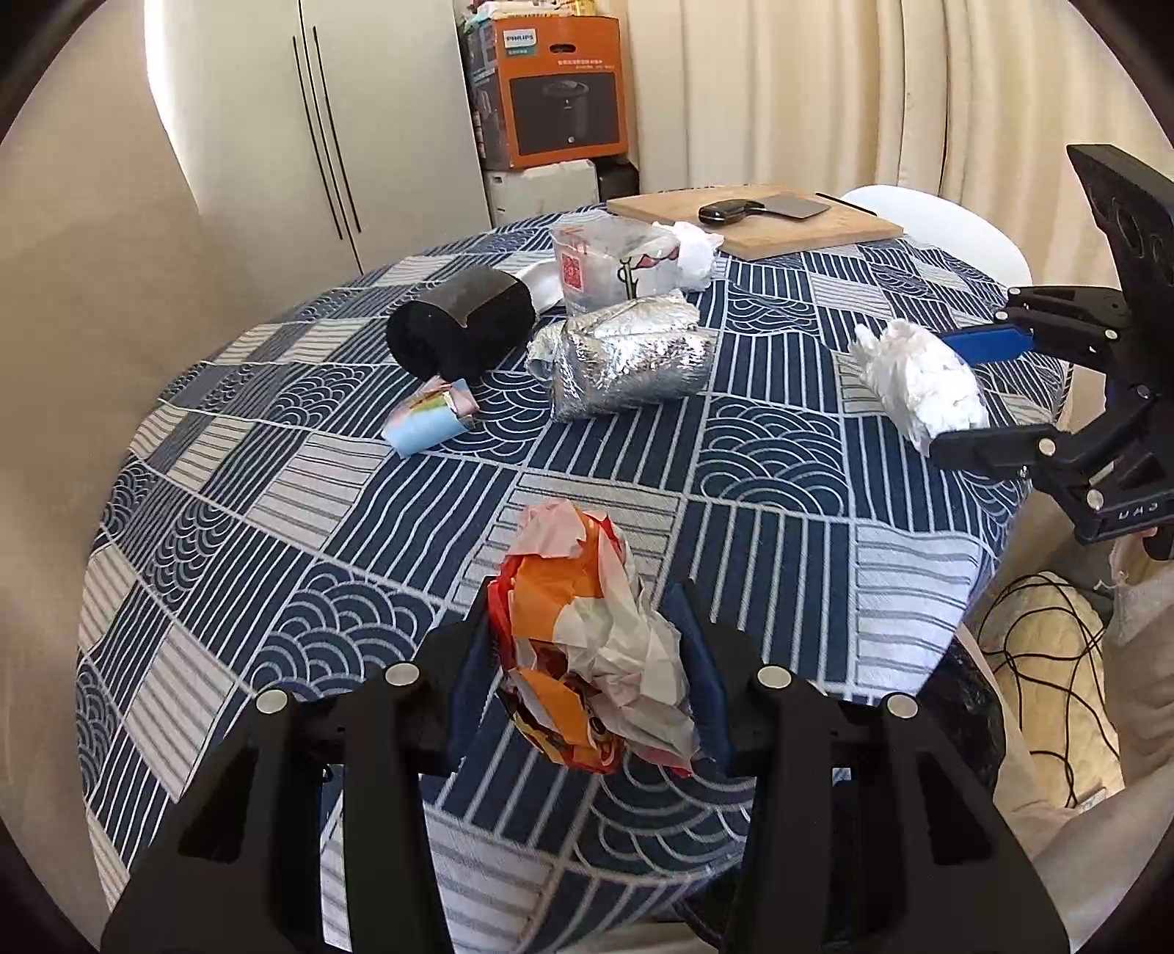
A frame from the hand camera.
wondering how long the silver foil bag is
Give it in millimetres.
About 88 mm
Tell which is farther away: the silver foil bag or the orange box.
The orange box
